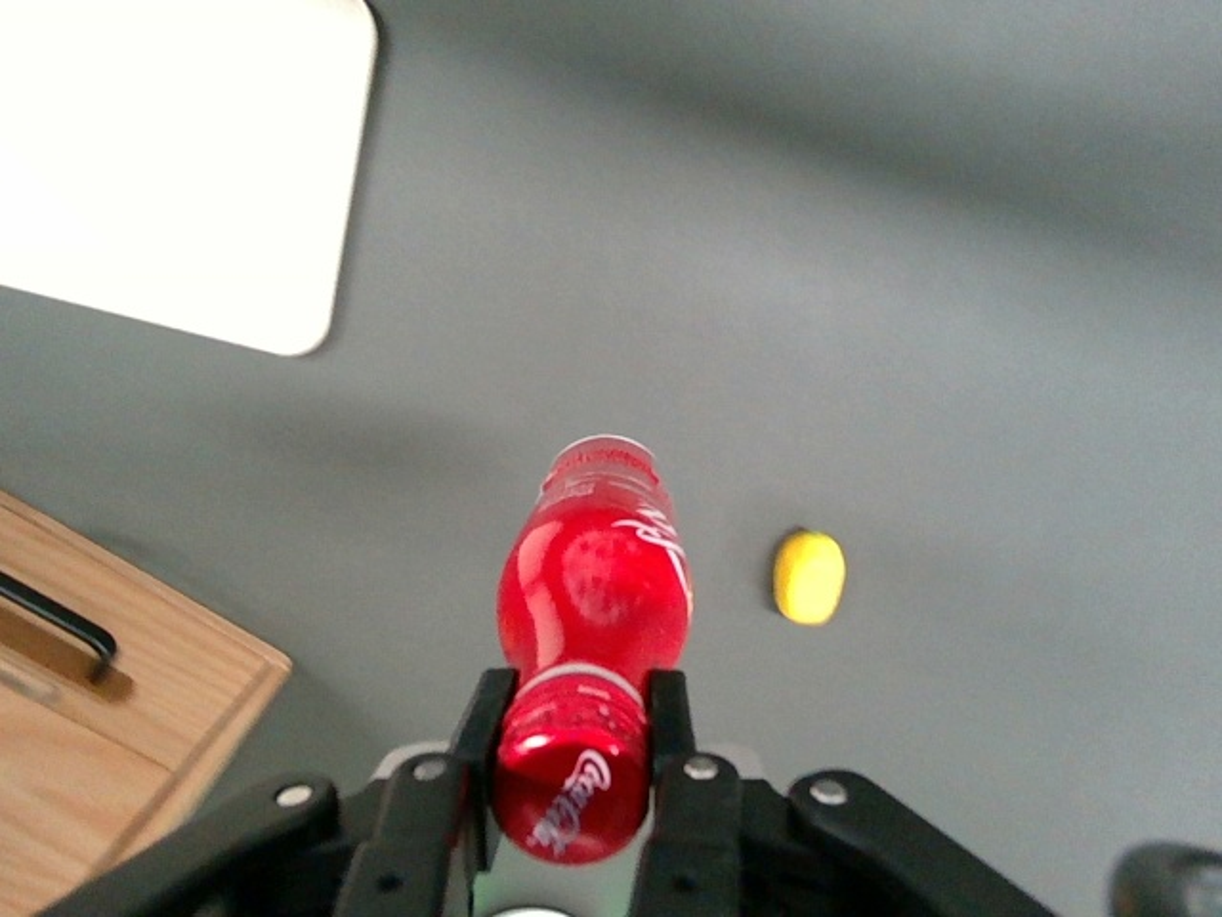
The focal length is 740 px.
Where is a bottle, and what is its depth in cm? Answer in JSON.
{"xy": [592, 581], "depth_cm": 14.8}
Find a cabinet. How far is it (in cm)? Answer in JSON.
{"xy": [115, 726], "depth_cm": 48.0}
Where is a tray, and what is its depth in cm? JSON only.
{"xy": [174, 174], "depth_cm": 52.8}
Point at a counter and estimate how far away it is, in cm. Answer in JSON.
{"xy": [919, 287], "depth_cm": 58.7}
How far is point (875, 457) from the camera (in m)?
0.623
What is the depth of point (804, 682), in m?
0.677
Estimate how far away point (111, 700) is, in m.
0.495
